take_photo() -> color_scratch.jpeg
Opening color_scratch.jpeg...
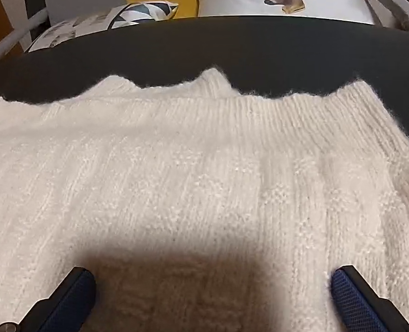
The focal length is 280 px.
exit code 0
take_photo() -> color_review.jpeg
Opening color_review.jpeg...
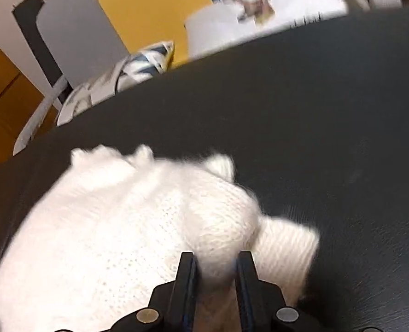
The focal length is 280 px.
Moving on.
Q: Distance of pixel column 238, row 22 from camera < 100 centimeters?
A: yes
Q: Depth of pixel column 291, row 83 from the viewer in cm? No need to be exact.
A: approximately 24 centimeters
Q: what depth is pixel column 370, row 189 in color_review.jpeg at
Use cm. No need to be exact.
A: approximately 14 centimeters
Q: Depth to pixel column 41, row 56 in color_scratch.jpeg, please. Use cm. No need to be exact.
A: approximately 43 centimeters
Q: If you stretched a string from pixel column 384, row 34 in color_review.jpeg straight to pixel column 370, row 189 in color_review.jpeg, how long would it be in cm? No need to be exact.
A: approximately 19 centimeters
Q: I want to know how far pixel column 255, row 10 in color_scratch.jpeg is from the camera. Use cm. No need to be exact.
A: approximately 63 centimeters
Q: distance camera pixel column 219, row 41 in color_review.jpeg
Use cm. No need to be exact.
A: approximately 69 centimeters
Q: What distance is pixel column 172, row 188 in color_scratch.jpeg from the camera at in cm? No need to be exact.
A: approximately 14 centimeters
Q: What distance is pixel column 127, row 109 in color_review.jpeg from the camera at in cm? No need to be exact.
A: approximately 39 centimeters
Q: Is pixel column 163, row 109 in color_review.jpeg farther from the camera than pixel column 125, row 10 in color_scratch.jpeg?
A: no
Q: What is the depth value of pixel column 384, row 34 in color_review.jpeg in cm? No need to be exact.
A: approximately 23 centimeters
